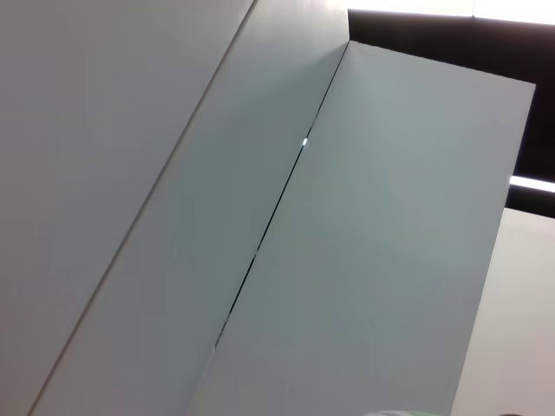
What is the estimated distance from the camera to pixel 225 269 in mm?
893

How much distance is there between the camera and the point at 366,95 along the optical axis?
1.162m

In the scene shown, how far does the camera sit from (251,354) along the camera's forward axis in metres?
0.934

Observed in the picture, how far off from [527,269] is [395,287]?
245.7cm

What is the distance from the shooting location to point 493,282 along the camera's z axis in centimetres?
303.4

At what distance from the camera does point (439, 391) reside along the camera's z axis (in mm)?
859

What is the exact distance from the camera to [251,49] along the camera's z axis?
2.546ft

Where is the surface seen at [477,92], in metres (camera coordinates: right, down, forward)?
(0.429, -0.247, 1.116)

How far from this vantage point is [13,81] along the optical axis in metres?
0.411

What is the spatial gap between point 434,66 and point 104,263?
885 millimetres

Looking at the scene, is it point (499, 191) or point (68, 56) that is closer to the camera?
point (68, 56)

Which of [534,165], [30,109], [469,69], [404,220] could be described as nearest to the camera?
[30,109]

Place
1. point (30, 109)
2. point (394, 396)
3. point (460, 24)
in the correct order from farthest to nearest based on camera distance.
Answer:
point (460, 24) > point (394, 396) > point (30, 109)

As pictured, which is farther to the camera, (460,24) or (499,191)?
(460,24)

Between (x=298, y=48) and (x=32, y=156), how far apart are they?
61.7cm

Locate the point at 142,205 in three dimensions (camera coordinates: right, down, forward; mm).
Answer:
(-149, -5, 611)

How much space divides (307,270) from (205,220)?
0.948 feet

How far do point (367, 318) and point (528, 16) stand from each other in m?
2.283

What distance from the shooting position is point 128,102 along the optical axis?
21.39 inches

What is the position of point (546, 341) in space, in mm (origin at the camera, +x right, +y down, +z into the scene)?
(1452, 693, 2822)

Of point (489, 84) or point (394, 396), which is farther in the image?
point (489, 84)

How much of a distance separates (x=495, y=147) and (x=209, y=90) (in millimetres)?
634

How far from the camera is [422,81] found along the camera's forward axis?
1.152m
